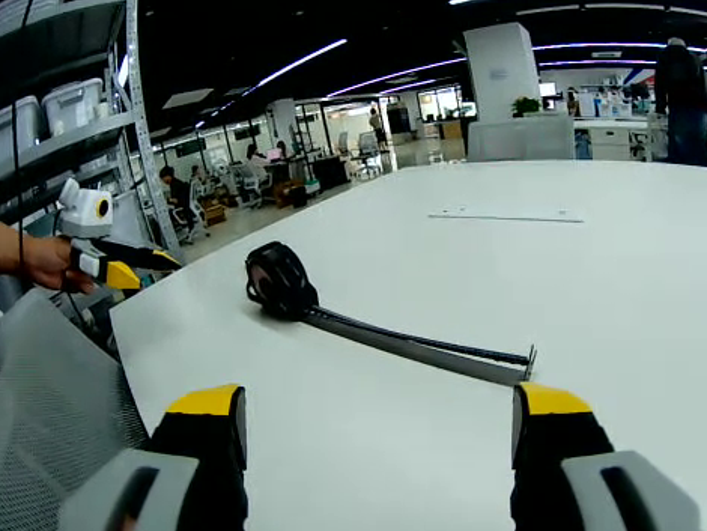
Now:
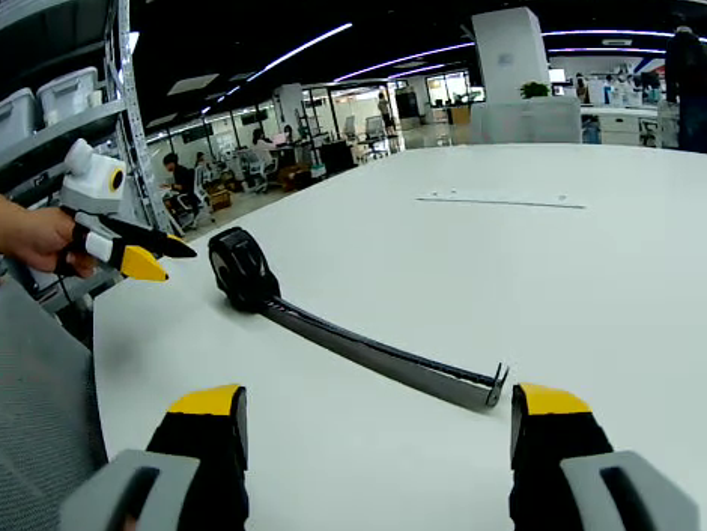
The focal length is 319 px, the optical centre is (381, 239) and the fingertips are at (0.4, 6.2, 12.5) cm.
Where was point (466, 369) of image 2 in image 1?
[501, 351]
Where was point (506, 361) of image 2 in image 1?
[536, 344]
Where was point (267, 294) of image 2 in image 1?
[306, 303]
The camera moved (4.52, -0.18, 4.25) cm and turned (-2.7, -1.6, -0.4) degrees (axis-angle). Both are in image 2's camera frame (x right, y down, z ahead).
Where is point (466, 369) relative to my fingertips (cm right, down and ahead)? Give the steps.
In image 1: (501, 351)
Lens distortion: too large to triangulate
Depth by eye ≈ 19.6 cm
Right of the camera ≈ 5.7 cm
Down from the camera ≈ 8.7 cm
Offset = (right, down, depth) − fingertips = (5.7, 8.7, 19.6) − (0.4, 6.2, 12.5) = (5.3, 2.5, 7.1) cm
Would the fingertips close on that exact spot? no
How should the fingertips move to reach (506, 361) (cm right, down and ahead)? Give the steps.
In image 1: (536, 344)
Lens distortion: too large to triangulate
Depth by eye ≈ 19.2 cm
Right of the camera ≈ 8.4 cm
Down from the camera ≈ 8.3 cm
Offset = (right, down, depth) − fingertips = (8.4, 8.3, 19.2) − (0.4, 6.2, 12.5) = (8.0, 2.1, 6.7) cm
Would the fingertips close on that exact spot? no
